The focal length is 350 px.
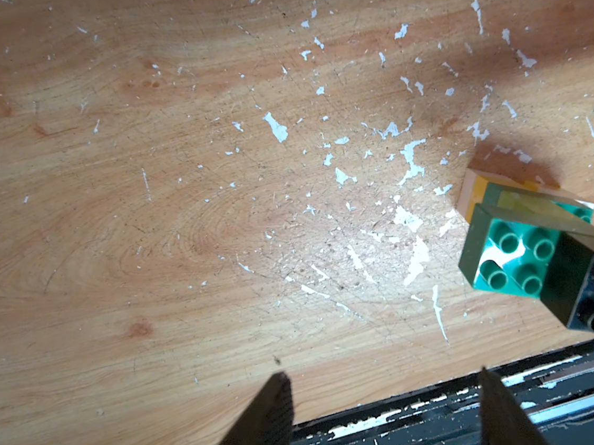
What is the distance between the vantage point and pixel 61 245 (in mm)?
286

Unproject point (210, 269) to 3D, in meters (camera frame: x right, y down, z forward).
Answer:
(-0.058, 0.031, 0.282)

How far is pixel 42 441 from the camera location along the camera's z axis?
34.3 cm

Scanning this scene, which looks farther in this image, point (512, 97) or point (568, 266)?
point (512, 97)

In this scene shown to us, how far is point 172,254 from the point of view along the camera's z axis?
28.1 cm

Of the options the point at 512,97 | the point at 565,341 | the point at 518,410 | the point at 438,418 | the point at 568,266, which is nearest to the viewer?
the point at 518,410

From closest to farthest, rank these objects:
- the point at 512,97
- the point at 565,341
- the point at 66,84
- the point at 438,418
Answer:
the point at 512,97 < the point at 66,84 < the point at 565,341 < the point at 438,418

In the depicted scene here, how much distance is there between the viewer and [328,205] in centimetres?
25.7

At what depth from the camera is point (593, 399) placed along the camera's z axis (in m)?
0.295

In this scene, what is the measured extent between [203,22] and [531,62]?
0.216 m

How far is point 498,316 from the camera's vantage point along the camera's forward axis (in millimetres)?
274

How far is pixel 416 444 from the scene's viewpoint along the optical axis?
1.076ft

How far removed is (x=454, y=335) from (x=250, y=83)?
0.241 m

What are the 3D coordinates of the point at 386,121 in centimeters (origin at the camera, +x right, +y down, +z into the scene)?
(6.2, -6.5, 23.3)

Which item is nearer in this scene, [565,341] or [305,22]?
[305,22]

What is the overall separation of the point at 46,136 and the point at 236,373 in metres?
0.202

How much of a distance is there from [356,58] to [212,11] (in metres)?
0.091

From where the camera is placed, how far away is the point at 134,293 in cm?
29.3

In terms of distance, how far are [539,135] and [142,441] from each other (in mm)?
386

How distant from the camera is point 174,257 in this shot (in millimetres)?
282

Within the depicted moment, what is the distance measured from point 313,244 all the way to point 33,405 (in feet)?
0.788

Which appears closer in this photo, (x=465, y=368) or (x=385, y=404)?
(x=465, y=368)

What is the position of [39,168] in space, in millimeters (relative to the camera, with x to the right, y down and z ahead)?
(-157, -34, 269)
